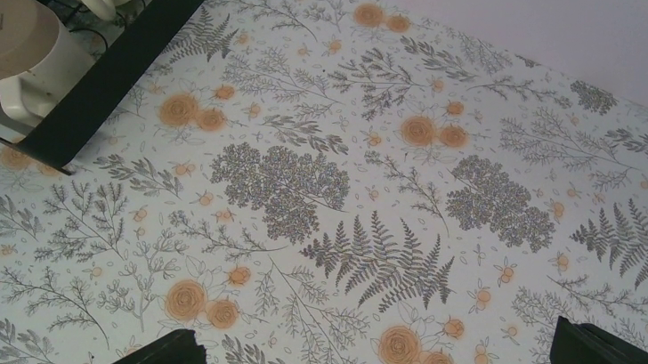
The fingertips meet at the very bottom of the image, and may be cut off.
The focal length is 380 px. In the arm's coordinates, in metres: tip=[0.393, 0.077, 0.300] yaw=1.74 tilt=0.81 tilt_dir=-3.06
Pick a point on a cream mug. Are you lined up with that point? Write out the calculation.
Cream mug: at (45, 62)
Spot straight below the gripper: (365, 356)
Gap right in the image: about -0.306 m
Gap up in the image: about 0.257 m
Image right, in the arm's axes = (cos(yaw), sin(yaw)) = (cos(1.74), sin(1.74)) = (-0.168, 0.986)
Image up, in the arm's axes = (-sin(yaw), cos(yaw)) = (-0.986, -0.168)
Move = gap right * image right + gap up * image up = -0.306 * (-0.168, 0.986) + 0.257 * (-0.986, -0.168) = (-0.202, -0.345) m
New position = tip + move = (0.393, 0.077) + (-0.202, -0.345) = (0.191, -0.268) m
Length of the move = sqrt((-0.202)^2 + (-0.345)^2) = 0.400 m
Lined up (within 0.02 m)? 0.400 >= 0.02, so no
